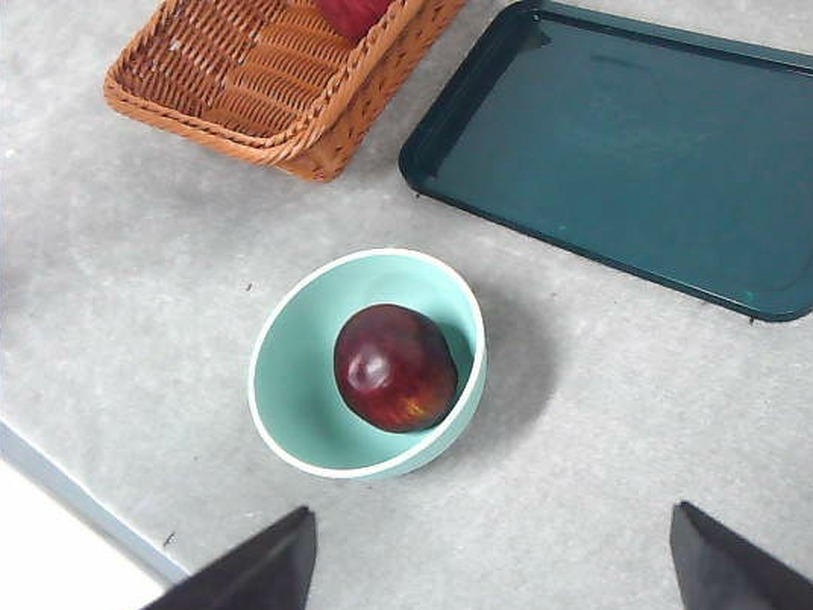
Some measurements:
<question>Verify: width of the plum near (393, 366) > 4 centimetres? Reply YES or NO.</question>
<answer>YES</answer>
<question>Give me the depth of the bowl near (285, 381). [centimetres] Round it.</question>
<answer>35 centimetres</answer>
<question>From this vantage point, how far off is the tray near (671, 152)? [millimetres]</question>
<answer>394 millimetres</answer>
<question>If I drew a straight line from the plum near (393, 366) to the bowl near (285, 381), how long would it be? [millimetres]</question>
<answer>68 millimetres</answer>
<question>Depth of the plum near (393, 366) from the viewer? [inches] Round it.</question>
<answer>13 inches</answer>
